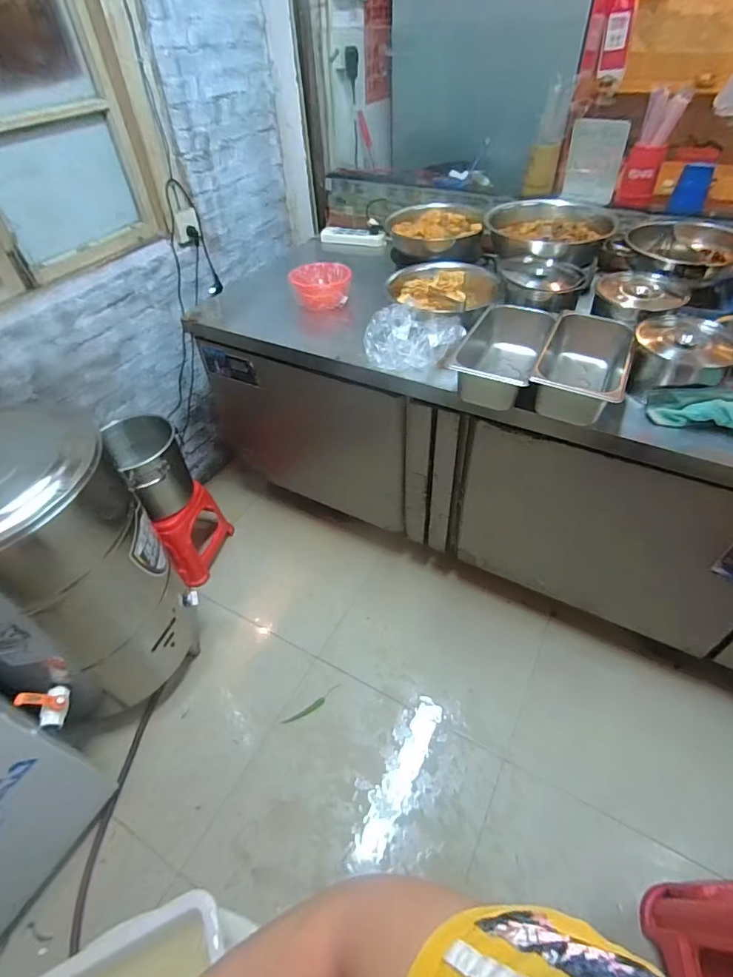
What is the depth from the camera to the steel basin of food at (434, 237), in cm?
147.6
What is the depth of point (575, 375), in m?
0.985
